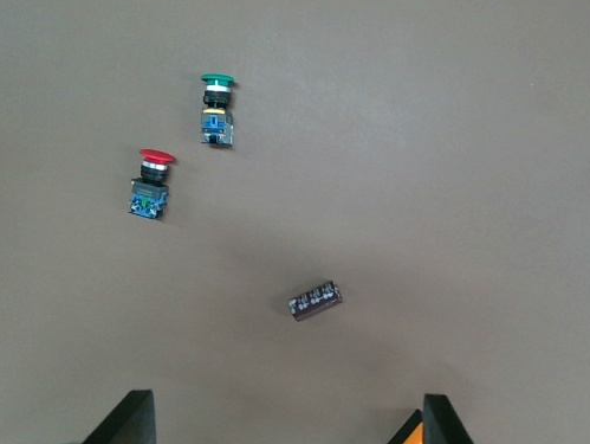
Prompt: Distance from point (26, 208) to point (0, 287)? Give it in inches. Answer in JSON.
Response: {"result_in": 4}

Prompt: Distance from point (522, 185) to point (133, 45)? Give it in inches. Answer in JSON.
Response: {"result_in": 20}

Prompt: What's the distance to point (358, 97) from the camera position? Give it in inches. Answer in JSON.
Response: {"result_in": 22}

